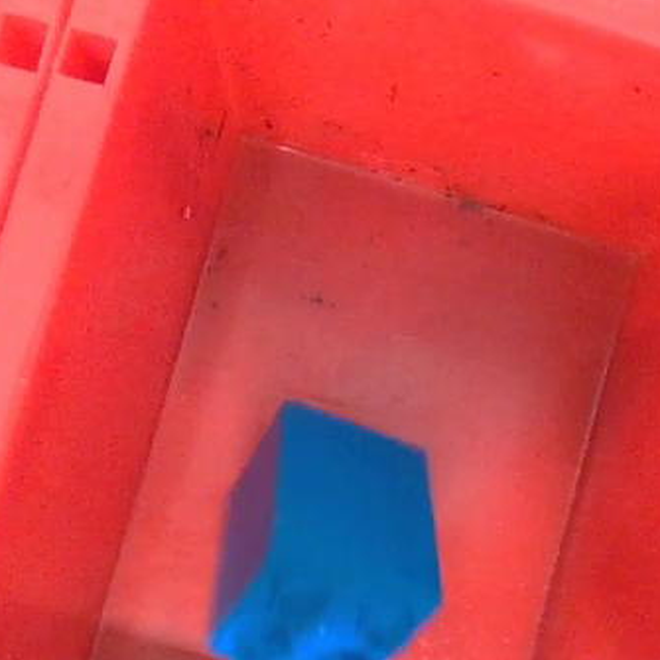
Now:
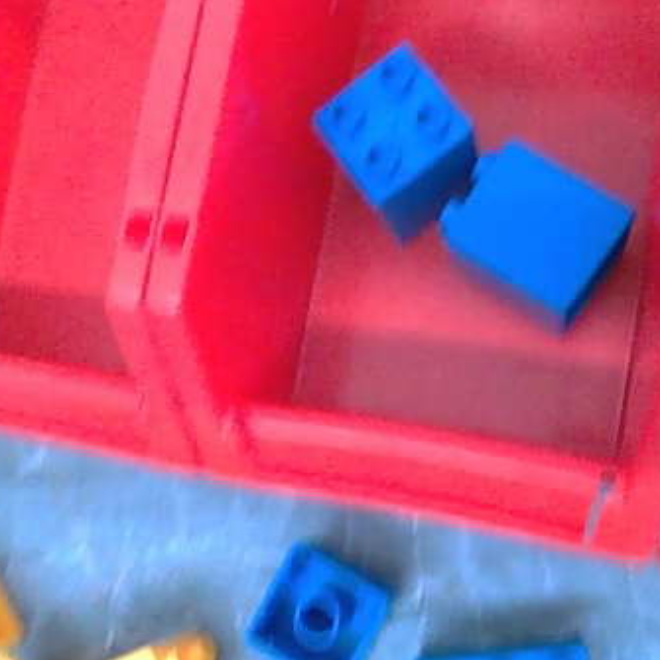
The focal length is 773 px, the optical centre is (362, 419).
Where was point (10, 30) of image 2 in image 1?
out of view
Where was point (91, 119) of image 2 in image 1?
out of view
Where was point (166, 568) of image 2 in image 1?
out of view
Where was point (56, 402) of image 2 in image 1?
out of view
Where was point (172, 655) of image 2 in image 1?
out of view
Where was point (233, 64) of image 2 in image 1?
[24, 418]
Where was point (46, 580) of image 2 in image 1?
out of view
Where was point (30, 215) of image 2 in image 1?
out of view
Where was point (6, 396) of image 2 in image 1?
out of view
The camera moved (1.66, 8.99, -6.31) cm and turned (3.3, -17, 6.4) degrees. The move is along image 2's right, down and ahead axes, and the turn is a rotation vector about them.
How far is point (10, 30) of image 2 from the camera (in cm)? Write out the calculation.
In image 1: out of view, so can't triangulate
Depth by eye: about 26.4 cm
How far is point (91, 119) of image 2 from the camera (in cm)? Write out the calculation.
In image 1: out of view, so can't triangulate
Depth by eye: about 26.9 cm
